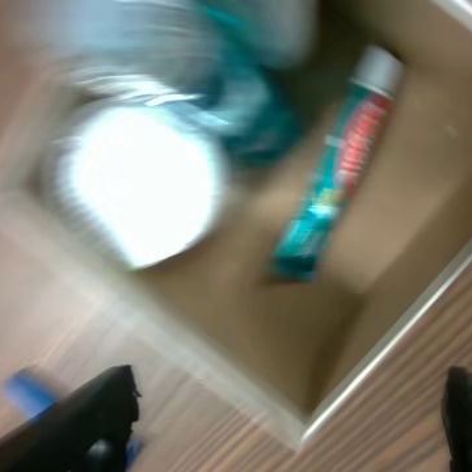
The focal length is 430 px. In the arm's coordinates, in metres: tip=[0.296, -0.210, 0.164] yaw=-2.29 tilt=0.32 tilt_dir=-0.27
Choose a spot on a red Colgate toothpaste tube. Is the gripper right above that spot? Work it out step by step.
Red Colgate toothpaste tube: at (350, 139)
Where the gripper would land: (330, 244)
Offset right in the picture: about 0.011 m
Offset up in the picture: about 0.065 m
Picture right, in the arm's axes = (cos(yaw), sin(yaw)) = (cos(-2.29), sin(-2.29)) = (-0.659, -0.752)
Picture up, in the arm's axes = (-sin(yaw), cos(yaw)) = (0.752, -0.659)
Move = offset right * picture right + offset up * picture up = 0.011 * (-0.659, -0.752) + 0.065 * (0.752, -0.659) = (0.042, -0.051) m
New position = tip + move = (0.296, -0.210) + (0.042, -0.051) = (0.338, -0.261) m
Length of the move = sqrt(0.042^2 + (-0.051)^2) = 0.066 m
Lined up (within 0.02 m)? 0.066 >= 0.02, so no
